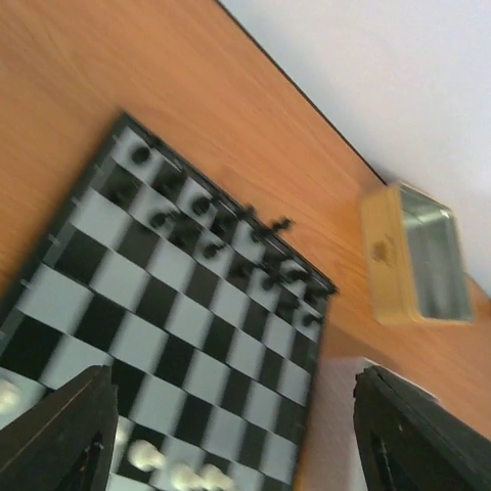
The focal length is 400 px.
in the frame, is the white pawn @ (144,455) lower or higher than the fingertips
Lower

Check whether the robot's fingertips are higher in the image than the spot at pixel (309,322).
No

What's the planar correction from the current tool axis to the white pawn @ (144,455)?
Left 58 millimeters and down 157 millimeters

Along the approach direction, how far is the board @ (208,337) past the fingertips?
185 millimeters

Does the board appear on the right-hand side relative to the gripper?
No

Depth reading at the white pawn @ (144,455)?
255 millimeters

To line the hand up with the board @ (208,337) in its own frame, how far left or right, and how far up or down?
Left 22 millimeters and down 126 millimeters

